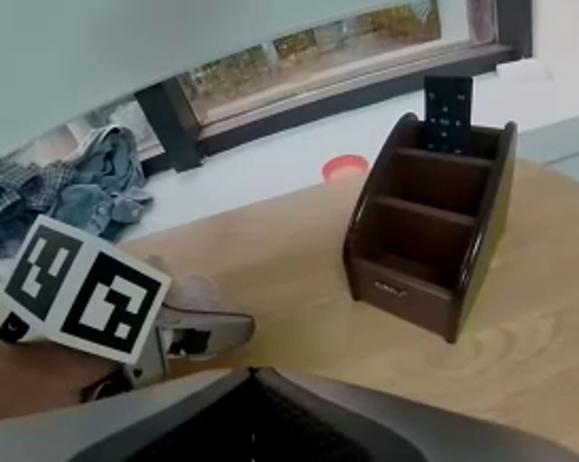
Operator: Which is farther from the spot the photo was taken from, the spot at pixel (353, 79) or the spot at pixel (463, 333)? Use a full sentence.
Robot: Checking the spot at pixel (353, 79) against the spot at pixel (463, 333), the farther from the camera turns out to be the spot at pixel (353, 79).
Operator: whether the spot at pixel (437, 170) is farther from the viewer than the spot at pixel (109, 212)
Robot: No
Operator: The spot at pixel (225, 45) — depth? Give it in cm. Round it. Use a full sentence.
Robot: The spot at pixel (225, 45) has a depth from the camera of 56 centimeters.
